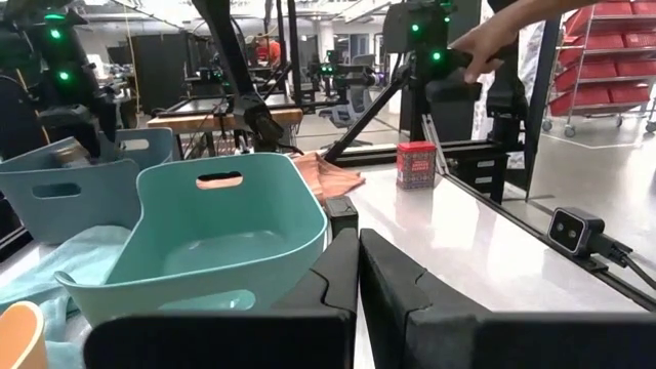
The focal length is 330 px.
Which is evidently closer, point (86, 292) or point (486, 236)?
point (86, 292)

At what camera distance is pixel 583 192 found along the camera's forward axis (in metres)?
2.60

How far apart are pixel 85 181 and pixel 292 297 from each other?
1.638ft

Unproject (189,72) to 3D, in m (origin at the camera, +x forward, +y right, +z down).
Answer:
(3.115, -1.331, -1.087)

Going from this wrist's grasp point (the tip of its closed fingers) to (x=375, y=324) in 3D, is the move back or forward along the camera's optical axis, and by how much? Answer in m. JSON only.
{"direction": "back", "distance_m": 0.029}

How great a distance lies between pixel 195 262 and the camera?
415 millimetres

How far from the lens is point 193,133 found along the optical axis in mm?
1720

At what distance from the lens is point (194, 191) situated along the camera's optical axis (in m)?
0.44

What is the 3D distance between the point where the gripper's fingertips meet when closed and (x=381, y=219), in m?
0.41

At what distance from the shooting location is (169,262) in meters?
0.42

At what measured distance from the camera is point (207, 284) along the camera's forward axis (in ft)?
0.68

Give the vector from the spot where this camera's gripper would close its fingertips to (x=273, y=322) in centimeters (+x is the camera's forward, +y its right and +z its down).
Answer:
(-7.5, -1.6, -0.5)

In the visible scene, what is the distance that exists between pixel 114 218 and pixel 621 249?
639 mm

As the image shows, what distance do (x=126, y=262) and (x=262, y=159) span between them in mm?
206

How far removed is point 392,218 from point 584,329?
1.605ft

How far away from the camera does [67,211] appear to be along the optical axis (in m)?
0.45

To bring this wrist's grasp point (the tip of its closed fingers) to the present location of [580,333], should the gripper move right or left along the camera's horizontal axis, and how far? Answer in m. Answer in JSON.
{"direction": "right", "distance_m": 0.016}

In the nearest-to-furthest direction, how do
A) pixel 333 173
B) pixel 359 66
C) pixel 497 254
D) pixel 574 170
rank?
pixel 497 254, pixel 333 173, pixel 359 66, pixel 574 170

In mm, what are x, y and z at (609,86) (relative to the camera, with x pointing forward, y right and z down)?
(3861, 3284, -1186)

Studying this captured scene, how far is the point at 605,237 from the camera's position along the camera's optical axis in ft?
1.21

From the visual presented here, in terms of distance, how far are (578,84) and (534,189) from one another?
80.64 inches

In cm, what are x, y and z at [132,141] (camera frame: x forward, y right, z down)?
(61.7, -36.9, -8.5)

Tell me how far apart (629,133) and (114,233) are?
521.4 cm

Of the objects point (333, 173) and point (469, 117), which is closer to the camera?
point (333, 173)

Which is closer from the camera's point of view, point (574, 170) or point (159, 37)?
point (574, 170)

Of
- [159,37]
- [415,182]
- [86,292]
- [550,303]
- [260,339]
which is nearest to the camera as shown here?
[260,339]

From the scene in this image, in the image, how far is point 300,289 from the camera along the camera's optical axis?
0.216ft
